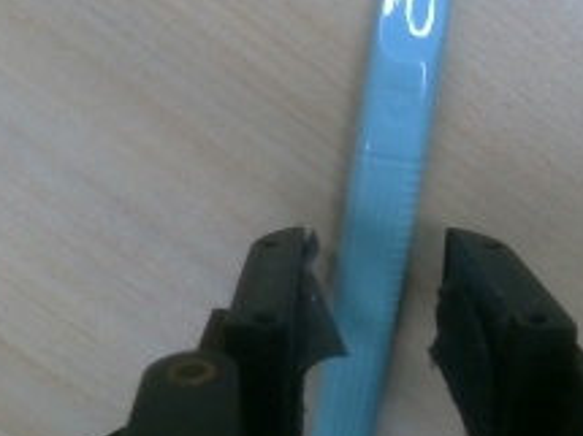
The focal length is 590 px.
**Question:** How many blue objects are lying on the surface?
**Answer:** There is one blue object on the surface.

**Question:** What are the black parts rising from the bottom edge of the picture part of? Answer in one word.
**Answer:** Gripper

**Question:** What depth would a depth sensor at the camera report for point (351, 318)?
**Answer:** 4.5 inches

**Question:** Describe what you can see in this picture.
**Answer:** A long, narrow, shiny light blue object with fine ridges lies on a pale surface that looks like wood grain. It has a white marking near the top of the view and runs off both the top and bottom edges. Black gripper fingers reach up on either side of it, and the picture is somewhat blurry.

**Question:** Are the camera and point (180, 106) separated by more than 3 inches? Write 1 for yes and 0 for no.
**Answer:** 1

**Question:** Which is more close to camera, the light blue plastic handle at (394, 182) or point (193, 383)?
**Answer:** point (193, 383)

